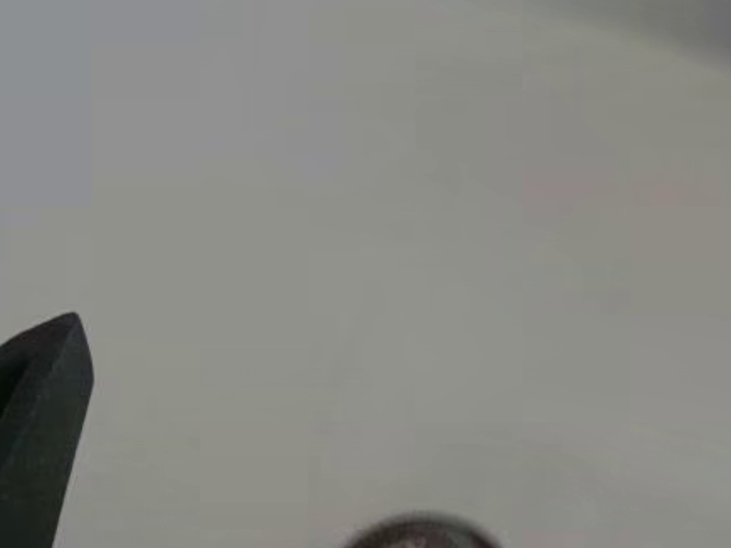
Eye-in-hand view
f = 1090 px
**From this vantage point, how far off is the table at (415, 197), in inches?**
Approximately 8.3 in.

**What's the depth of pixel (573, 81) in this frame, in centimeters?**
Approximately 21.9 cm.

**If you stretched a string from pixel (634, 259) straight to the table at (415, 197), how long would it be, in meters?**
Approximately 0.043 m.

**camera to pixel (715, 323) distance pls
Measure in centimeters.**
Approximately 19.3 cm.

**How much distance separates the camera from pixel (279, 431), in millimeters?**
Approximately 193 mm.

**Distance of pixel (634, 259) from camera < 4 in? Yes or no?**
No.

